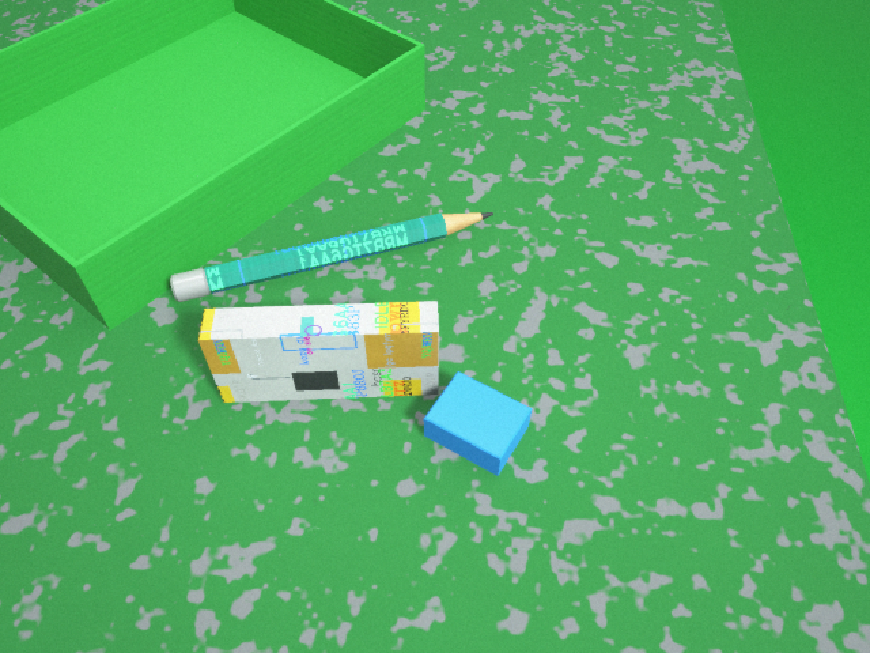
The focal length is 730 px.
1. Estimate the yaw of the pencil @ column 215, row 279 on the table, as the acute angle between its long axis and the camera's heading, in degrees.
71 deg
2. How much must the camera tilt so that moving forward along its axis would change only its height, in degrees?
38 deg
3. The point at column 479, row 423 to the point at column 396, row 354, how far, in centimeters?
3.5 cm
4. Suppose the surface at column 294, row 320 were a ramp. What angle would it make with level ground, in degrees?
0 deg
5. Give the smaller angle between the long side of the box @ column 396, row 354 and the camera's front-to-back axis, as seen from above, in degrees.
87 deg
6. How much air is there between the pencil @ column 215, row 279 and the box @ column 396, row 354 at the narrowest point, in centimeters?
3.7 cm
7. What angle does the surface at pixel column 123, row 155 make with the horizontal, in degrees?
0 deg
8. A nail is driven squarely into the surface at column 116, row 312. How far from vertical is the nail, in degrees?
90 deg
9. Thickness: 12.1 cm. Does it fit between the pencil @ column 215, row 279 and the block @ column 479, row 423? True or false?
False
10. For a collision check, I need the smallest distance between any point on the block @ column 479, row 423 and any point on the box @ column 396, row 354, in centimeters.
0.4 cm
